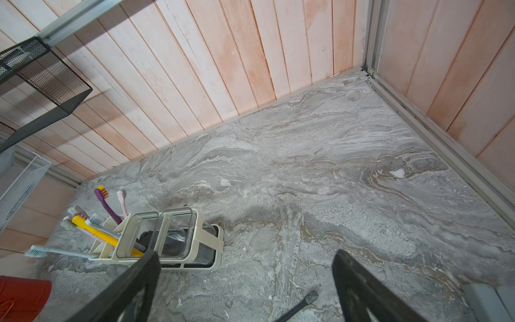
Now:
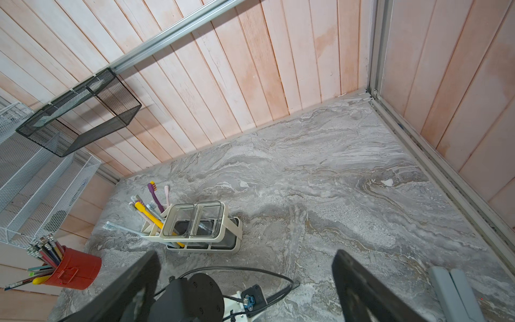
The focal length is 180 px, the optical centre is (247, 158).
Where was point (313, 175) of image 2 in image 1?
[308, 168]
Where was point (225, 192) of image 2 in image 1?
[203, 193]
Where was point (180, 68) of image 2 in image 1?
[139, 41]
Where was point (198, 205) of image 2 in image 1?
[165, 214]
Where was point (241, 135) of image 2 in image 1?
[222, 125]
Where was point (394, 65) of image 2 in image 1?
[397, 34]
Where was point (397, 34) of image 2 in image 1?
out of view
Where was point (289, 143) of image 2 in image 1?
[277, 132]
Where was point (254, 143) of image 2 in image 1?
[236, 133]
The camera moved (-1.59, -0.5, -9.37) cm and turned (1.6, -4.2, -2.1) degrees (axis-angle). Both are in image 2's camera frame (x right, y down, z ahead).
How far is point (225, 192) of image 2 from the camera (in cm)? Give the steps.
Match in image 1: (203, 193)
Lens distortion: small
Without the rotation = (203, 193) rotated by (-1.6, 4.2, 2.1) degrees = (215, 196)
Shift in x = 215 - 225 = -10 px
Pixels from centre = 215 - 247 = -32 px
Depth = (focal length * move right - pixels from centre * move ahead) / shift = (180 * (-1.59) - (-32) * (-9.37)) / (-10) = (-286.2 - 299.84) / (-10) = -586.04 / (-10) = 58.6 cm
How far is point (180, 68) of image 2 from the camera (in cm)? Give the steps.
Match in image 1: (139, 41)
Lens distortion: small, but non-square pixels can throw off triangulation
Depth by eye: about 57.8 cm
